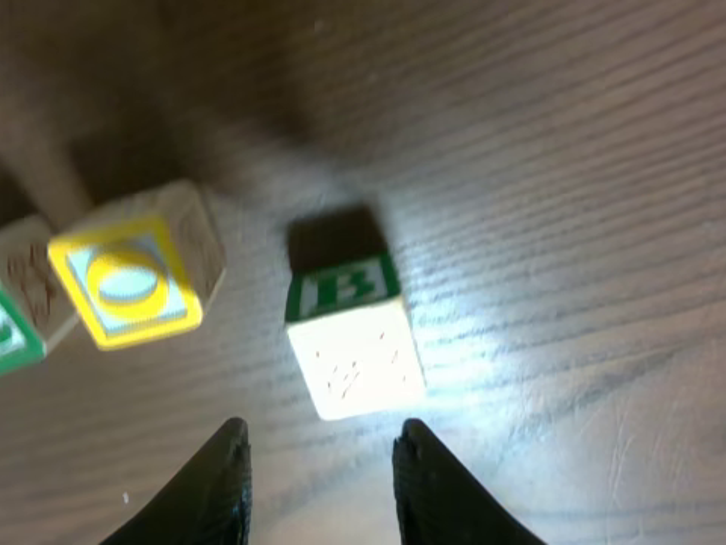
Prompt: The green block @ (x=347, y=286) is the target. How far do I shift sideways and vertically to align?
Response: Right: 0.009 m, up: 0.011 m.

Prompt: In the wrist view, how should the gripper be shifted to sit in line with the yellow block @ (x=118, y=265)?
Response: Left: 0.045 m, up: 0.024 m.

Prompt: What is the forward (approach-axis) distance from the jaw tips to the yellow block @ (x=118, y=265)?
Response: ~0.032 m.

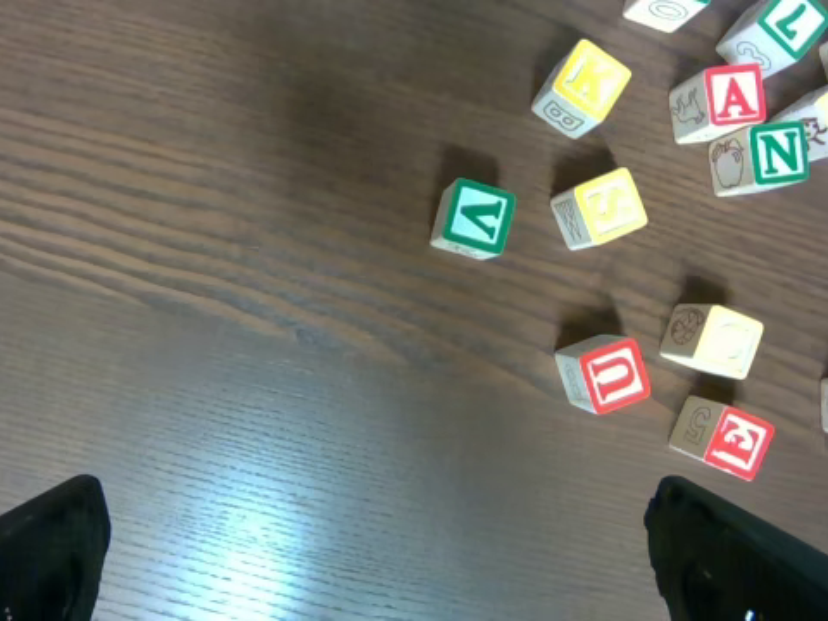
Prompt: The yellow block @ (x=594, y=78) is the target. How far do I shift sideways and vertically to align?
Response: Right: 0.106 m, up: 0.055 m.

Prompt: What is the forward (approach-axis) distance from the jaw tips to the pale block @ (x=475, y=216)?
Response: ~0.185 m.

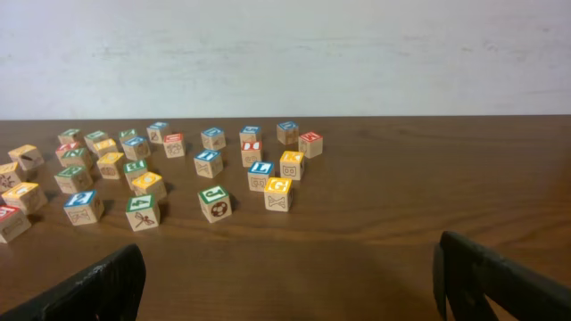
Prompt: What is the forward (approach-axis) distance from the jaw tips to the pale block @ (x=212, y=196)?
Response: ~0.224 m.

